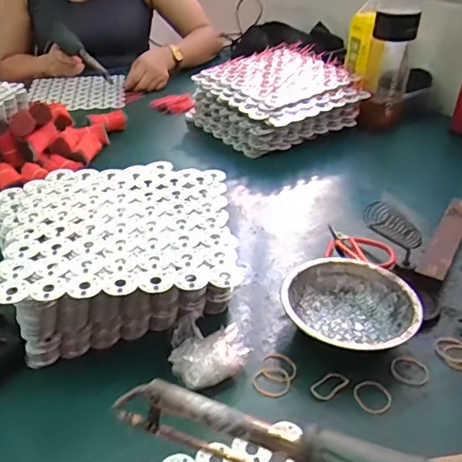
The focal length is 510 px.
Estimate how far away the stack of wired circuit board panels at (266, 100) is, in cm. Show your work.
Endpoints: (193, 124), (353, 76)
Physical size ≈ 30.8 cm
Size in the image = sqrt((353 - 193)^2 + (124 - 76)^2) = 167 px
Depth = focal length * physical size / size in the image = 510 * 30.8 / 167 = 94.1 cm
